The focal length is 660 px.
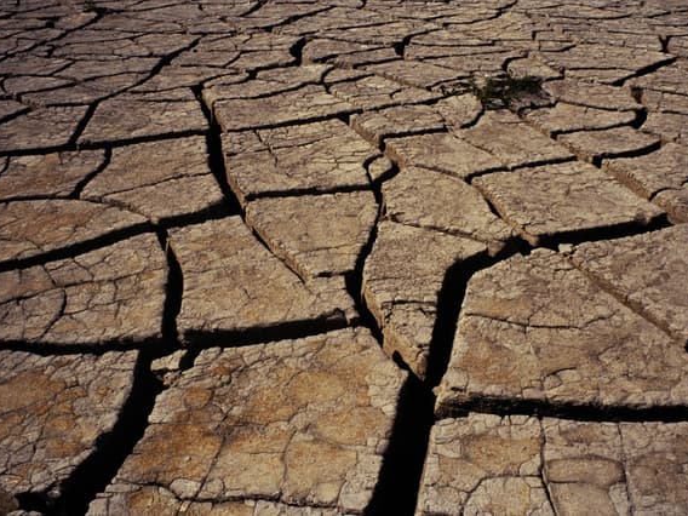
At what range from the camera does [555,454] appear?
1.24 meters

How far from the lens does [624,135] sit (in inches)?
99.5

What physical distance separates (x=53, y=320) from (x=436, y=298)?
945 mm

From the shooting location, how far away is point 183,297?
171 cm

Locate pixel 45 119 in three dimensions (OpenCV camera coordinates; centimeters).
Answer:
(-128, -59, 287)

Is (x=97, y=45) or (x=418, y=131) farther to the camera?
(x=97, y=45)

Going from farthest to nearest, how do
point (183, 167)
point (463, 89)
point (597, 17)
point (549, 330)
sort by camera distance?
point (597, 17) → point (463, 89) → point (183, 167) → point (549, 330)

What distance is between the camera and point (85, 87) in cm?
322

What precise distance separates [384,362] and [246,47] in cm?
276

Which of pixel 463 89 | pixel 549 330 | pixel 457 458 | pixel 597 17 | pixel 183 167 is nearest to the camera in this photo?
pixel 457 458

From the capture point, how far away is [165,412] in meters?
1.38

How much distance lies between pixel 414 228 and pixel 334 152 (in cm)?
62

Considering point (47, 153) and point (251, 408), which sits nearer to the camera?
point (251, 408)

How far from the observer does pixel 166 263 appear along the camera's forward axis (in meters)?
1.85

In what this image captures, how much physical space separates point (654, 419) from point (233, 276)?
1.06m

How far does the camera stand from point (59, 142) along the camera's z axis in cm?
264

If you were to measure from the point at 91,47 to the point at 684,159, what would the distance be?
3.22m

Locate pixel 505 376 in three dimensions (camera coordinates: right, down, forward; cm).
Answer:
(34, 25, 141)

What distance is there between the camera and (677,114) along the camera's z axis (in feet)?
8.89

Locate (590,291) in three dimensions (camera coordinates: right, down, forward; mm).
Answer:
(626, 85, 1674)

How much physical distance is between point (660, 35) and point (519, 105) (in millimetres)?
1641

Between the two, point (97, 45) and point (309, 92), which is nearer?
point (309, 92)

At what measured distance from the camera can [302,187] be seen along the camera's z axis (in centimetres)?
220
